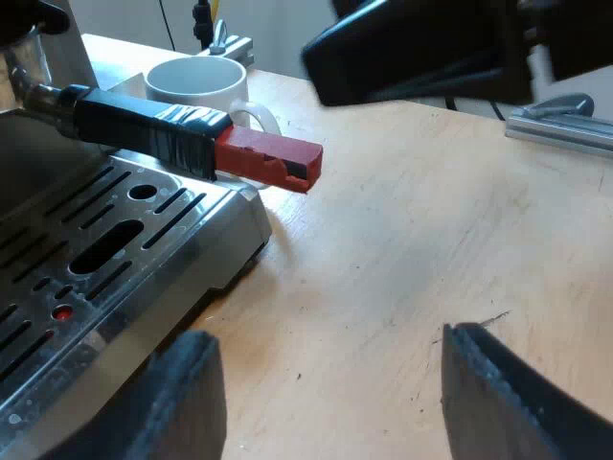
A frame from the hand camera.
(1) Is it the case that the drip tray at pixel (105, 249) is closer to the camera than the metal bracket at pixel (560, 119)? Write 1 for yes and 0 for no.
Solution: 1
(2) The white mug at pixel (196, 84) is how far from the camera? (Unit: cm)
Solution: 50.1 cm
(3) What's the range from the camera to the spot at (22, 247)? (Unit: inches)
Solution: 13.9 in
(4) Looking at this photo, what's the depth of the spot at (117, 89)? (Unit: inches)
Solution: 18.7 in
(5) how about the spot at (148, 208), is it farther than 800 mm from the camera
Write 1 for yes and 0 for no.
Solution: 0
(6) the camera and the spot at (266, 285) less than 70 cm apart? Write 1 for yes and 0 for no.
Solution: 1
